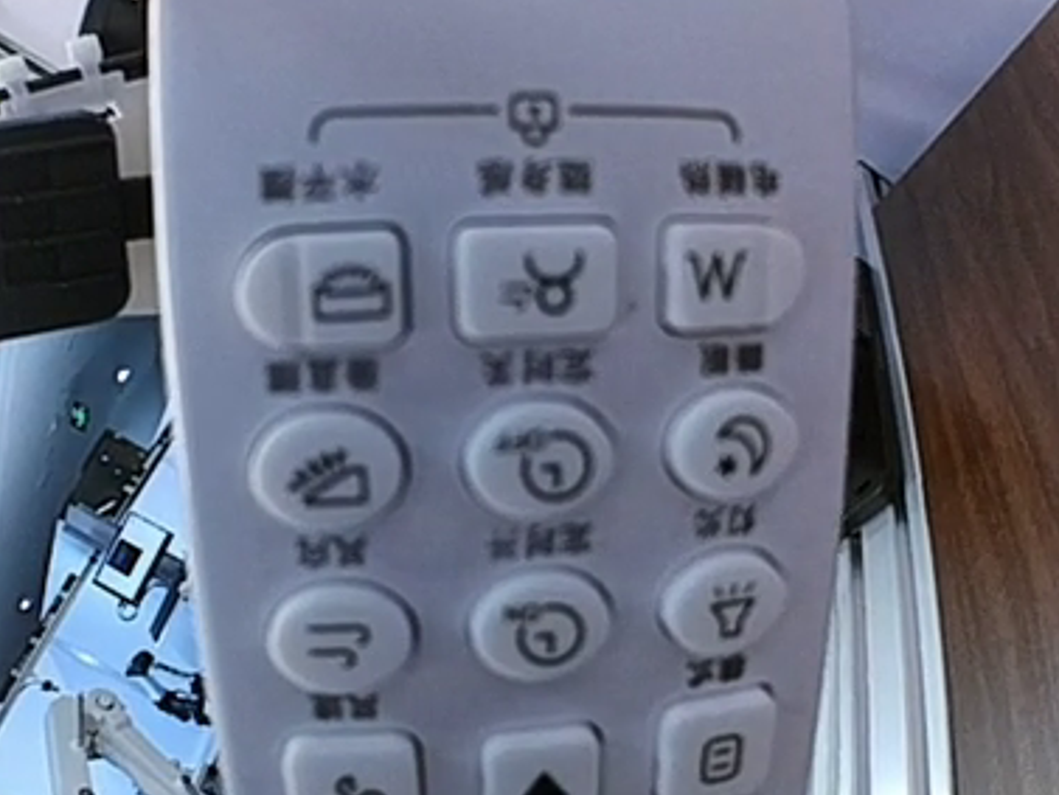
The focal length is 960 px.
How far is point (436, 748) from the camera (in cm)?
6.1
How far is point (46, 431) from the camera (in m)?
3.988
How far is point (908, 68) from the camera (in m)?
0.565
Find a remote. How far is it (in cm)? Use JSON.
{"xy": [507, 88], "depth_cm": 5.4}
